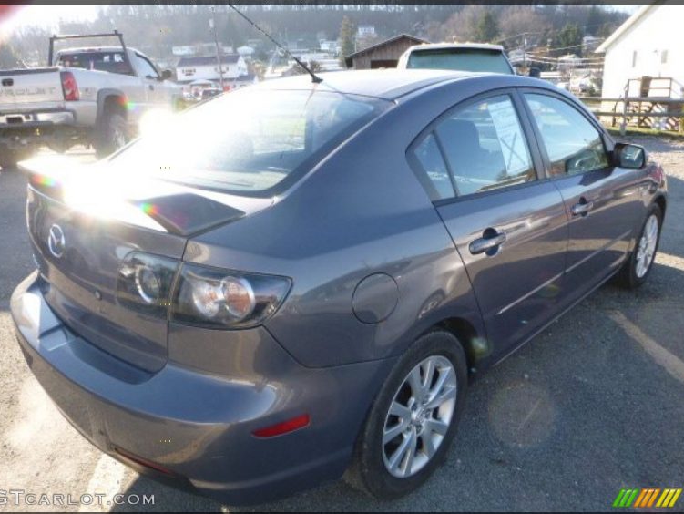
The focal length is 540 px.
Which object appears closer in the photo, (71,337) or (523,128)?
(71,337)

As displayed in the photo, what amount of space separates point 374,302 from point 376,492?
0.82 meters

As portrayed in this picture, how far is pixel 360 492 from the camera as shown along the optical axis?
91.0 inches

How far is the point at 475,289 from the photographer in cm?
235

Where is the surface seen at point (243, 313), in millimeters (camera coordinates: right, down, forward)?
(-305, 174, 1669)

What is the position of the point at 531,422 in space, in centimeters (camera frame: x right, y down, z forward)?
(97, 85, 276)

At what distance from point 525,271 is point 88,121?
8428mm

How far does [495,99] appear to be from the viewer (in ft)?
9.07

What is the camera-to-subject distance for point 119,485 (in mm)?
2376

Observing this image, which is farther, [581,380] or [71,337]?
[581,380]

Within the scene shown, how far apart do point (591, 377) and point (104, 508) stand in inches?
104

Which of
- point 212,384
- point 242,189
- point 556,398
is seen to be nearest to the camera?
point 212,384

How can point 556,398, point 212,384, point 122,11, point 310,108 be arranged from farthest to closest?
point 122,11
point 556,398
point 310,108
point 212,384

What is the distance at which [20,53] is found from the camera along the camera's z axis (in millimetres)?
24371

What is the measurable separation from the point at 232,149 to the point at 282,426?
1.28 m

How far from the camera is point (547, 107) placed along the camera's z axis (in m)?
3.21

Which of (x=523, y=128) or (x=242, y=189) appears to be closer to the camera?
(x=242, y=189)

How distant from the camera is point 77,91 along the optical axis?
28.0 ft

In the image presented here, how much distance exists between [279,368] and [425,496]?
1064mm

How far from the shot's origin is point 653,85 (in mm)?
30254

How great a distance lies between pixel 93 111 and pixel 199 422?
28.6ft

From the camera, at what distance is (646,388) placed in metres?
3.05

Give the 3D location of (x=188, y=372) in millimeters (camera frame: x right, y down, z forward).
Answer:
(-497, 372, 1741)
